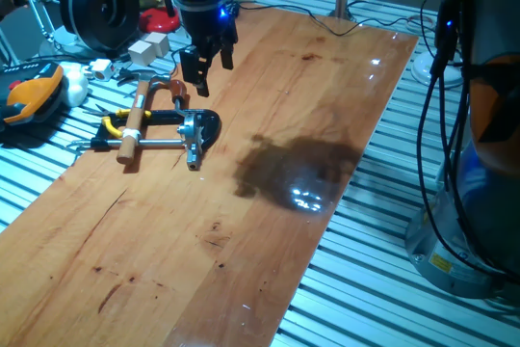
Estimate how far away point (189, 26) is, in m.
0.723
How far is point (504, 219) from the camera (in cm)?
64.8
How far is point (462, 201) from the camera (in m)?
0.674
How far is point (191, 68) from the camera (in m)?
0.740
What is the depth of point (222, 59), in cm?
85.1
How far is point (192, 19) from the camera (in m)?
0.709
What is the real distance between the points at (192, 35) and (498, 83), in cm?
47.2
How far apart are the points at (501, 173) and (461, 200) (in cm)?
15.9
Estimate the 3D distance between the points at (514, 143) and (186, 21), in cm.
51.5
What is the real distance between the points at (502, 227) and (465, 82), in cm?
25.0
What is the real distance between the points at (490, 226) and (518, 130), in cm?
21.8
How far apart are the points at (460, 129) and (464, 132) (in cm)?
1.5
